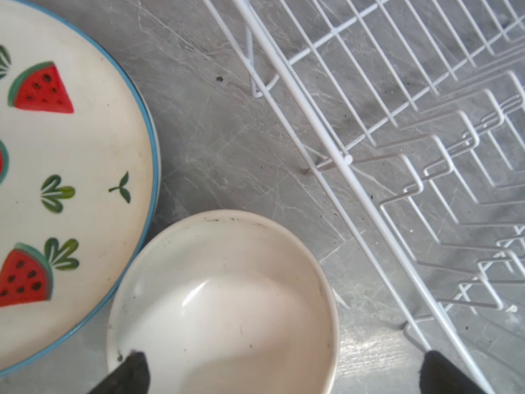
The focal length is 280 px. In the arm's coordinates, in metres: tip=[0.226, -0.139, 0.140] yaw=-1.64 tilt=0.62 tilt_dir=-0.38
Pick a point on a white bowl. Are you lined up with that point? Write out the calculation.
White bowl: at (225, 309)
Where the gripper would land, going straight down: (253, 308)
Error right in the image ≈ -0.018 m
Error up in the image ≈ 0.000 m
Image right, in the arm's axes = (cos(yaw), sin(yaw)) = (cos(-1.64), sin(-1.64)) = (-0.069, -0.998)
Image up, in the arm's axes = (-sin(yaw), cos(yaw)) = (0.998, -0.069)
Move = error right * image right + error up * image up = -0.018 * (-0.069, -0.998) + 0.000 * (0.998, -0.069) = (0.001, 0.018) m
New position = tip + move = (0.226, -0.139) + (0.001, 0.018) = (0.227, -0.121) m
Distance to move = sqrt(0.001^2 + 0.018^2) = 0.018 m
Lined up (within 0.02 m)? 0.018 < 0.02, so yes
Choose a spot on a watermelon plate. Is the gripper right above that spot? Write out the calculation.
Watermelon plate: at (5, 180)
Where the gripper would land, going straight down: (253, 308)
Error right in the image ≈ -0.147 m
Error up in the image ≈ 0.075 m
Image right, in the arm's axes = (cos(yaw), sin(yaw)) = (cos(-1.64), sin(-1.64)) = (-0.069, -0.998)
Image up, in the arm's axes = (-sin(yaw), cos(yaw)) = (0.998, -0.069)
Move = error right * image right + error up * image up = -0.147 * (-0.069, -0.998) + 0.075 * (0.998, -0.069) = (0.085, 0.142) m
New position = tip + move = (0.226, -0.139) + (0.085, 0.142) = (0.311, 0.003) m
Distance to move = sqrt(0.085^2 + 0.142^2) = 0.165 m
Lined up (within 0.02 m)? 0.165 >= 0.02, so no
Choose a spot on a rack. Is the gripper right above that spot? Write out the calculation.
Rack: at (460, 135)
Where the gripper would land, going straight down: (253, 308)
Error right in the image ≈ 0.204 m
Error up in the image ≈ 0.138 m
Image right, in the arm's axes = (cos(yaw), sin(yaw)) = (cos(-1.64), sin(-1.64)) = (-0.069, -0.998)
Image up, in the arm's axes = (-sin(yaw), cos(yaw)) = (0.998, -0.069)
Move = error right * image right + error up * image up = 0.204 * (-0.069, -0.998) + 0.138 * (0.998, -0.069) = (0.124, -0.213) m
New position = tip + move = (0.226, -0.139) + (0.124, -0.213) = (0.350, -0.352) m
Distance to move = sqrt(0.124^2 + (-0.213)^2) = 0.246 m
Lined up (within 0.02 m)? 0.246 >= 0.02, so no
